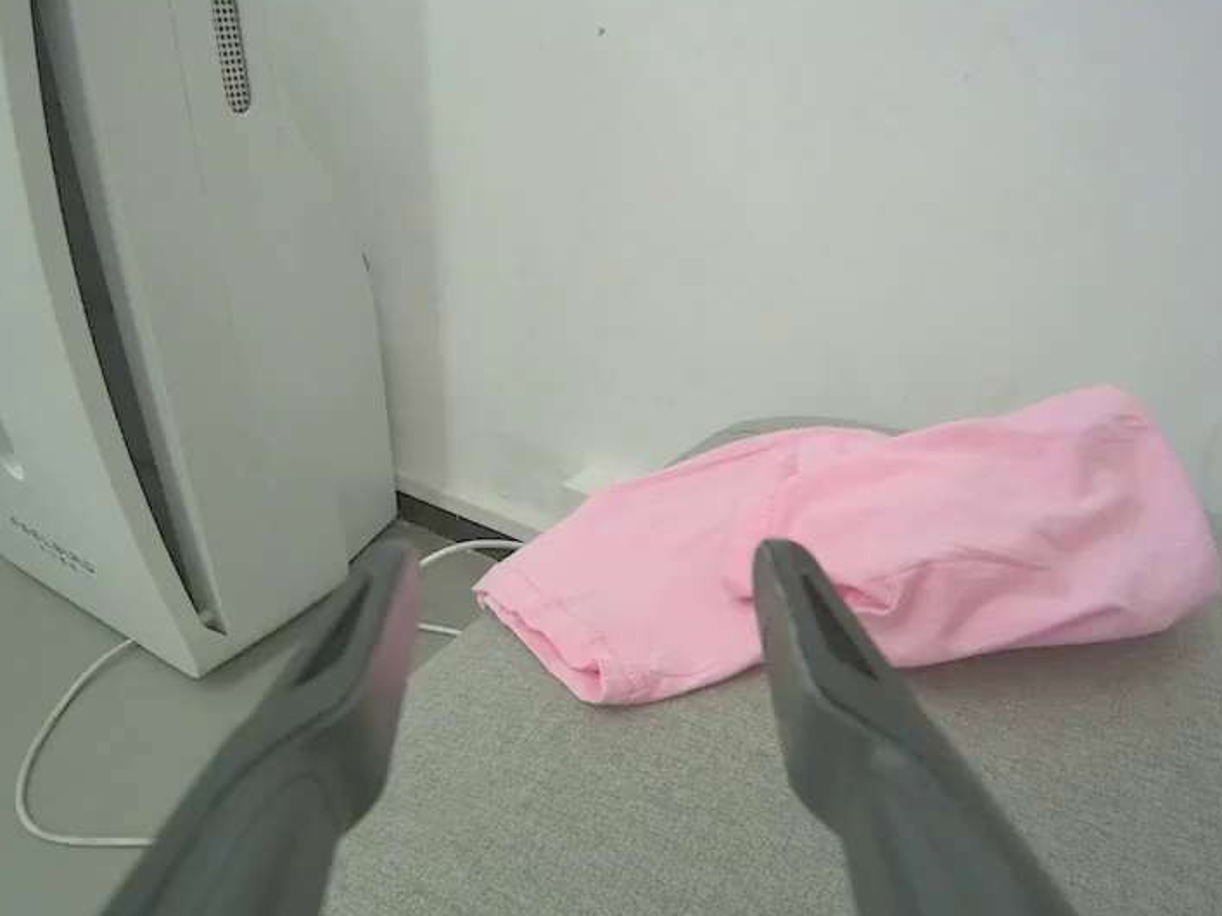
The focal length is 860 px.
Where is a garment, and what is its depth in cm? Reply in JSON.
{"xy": [1003, 531], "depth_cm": 30.1}
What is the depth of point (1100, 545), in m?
0.317
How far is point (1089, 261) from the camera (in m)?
0.580
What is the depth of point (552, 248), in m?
0.824
